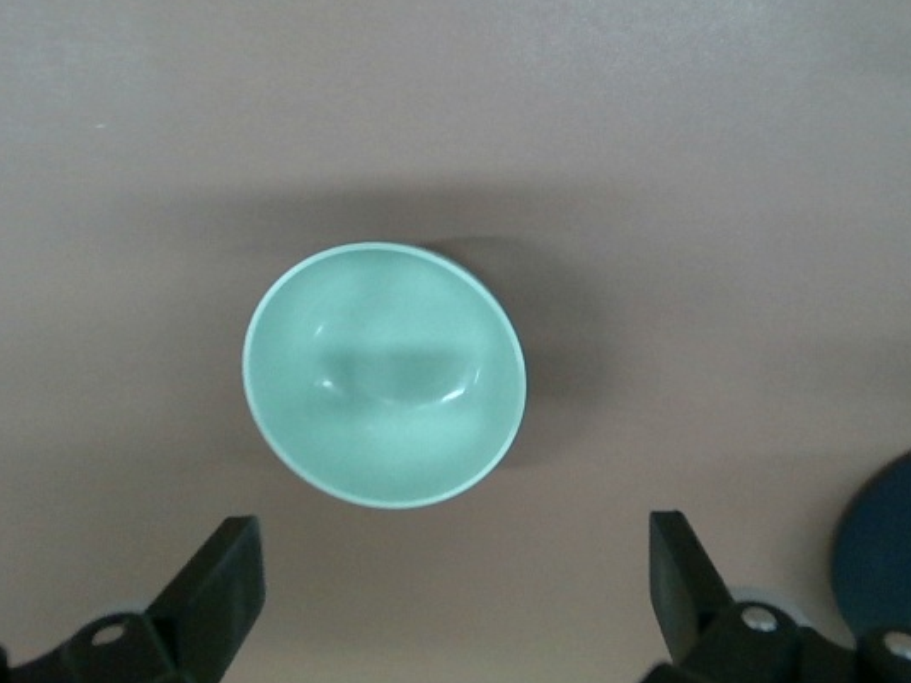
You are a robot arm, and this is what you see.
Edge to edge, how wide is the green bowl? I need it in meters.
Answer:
~0.138 meters
